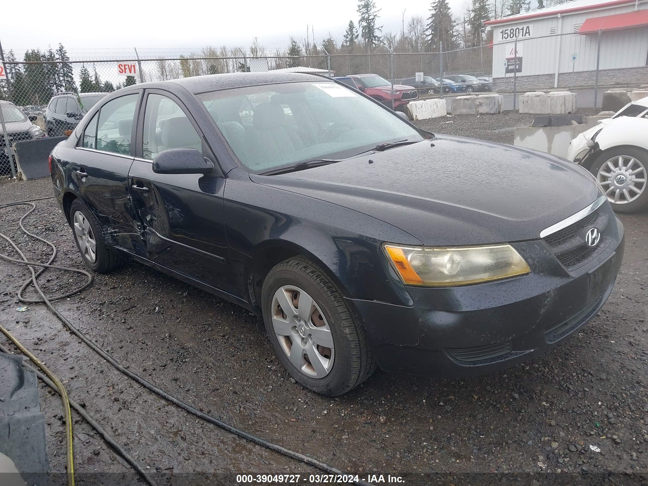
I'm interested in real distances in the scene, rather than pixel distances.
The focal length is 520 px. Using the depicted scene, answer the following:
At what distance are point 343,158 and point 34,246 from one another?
480 cm

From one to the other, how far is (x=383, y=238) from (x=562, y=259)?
2.88ft

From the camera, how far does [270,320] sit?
3.02m

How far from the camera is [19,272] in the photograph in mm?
5445

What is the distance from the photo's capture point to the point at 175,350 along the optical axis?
355cm

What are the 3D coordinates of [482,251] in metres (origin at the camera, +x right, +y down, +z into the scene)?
(0.70, 0.04, 2.29)

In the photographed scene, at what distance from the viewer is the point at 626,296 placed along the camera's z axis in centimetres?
373

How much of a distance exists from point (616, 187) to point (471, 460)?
4.25 m

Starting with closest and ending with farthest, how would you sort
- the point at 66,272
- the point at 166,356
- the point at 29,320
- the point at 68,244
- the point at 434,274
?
1. the point at 434,274
2. the point at 166,356
3. the point at 29,320
4. the point at 66,272
5. the point at 68,244

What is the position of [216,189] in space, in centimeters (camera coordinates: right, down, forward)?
(-64, -32, 310)

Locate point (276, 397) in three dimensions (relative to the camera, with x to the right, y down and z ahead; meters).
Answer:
(-0.27, 0.88, 2.94)

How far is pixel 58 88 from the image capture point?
1486cm

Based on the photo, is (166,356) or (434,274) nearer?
(434,274)

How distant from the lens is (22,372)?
208 centimetres

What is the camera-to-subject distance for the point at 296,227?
8.72 feet

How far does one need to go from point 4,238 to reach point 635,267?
23.6ft

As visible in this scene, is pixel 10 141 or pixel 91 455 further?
pixel 10 141

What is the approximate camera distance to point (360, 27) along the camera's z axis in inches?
2852

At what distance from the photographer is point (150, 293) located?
15.0 feet

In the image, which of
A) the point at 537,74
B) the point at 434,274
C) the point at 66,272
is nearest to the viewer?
the point at 434,274

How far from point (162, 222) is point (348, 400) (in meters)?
1.80

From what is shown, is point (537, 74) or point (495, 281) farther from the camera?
point (537, 74)

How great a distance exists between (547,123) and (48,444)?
7535 millimetres
